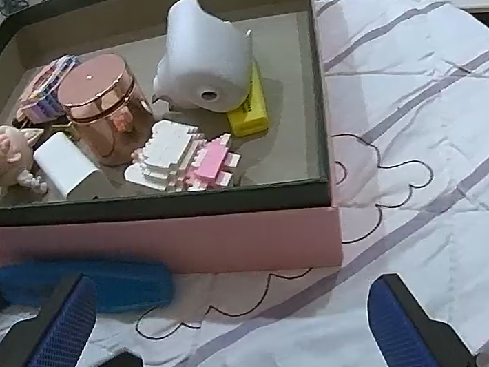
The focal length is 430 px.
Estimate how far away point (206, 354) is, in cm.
17.0
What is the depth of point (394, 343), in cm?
9.4
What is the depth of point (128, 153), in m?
0.244
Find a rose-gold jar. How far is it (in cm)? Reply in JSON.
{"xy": [105, 106], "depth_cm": 22.2}
